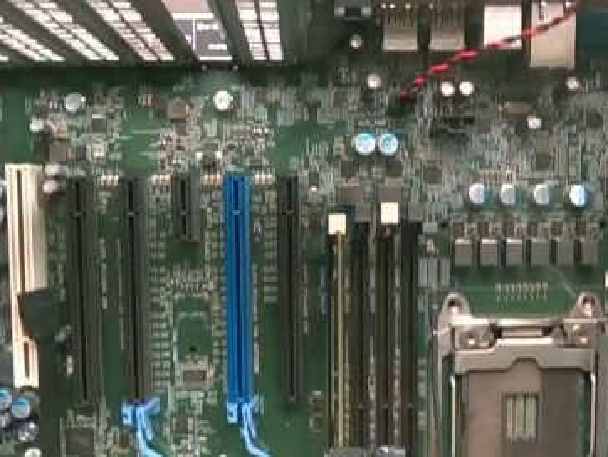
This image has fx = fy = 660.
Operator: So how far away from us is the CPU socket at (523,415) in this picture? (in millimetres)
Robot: About 269 mm from the camera.
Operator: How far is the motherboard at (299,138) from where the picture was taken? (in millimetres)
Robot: It's 270 mm away.
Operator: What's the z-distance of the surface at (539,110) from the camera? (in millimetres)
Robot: It's roughly 270 mm from the lens.
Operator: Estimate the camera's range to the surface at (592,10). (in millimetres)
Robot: Roughly 254 mm.
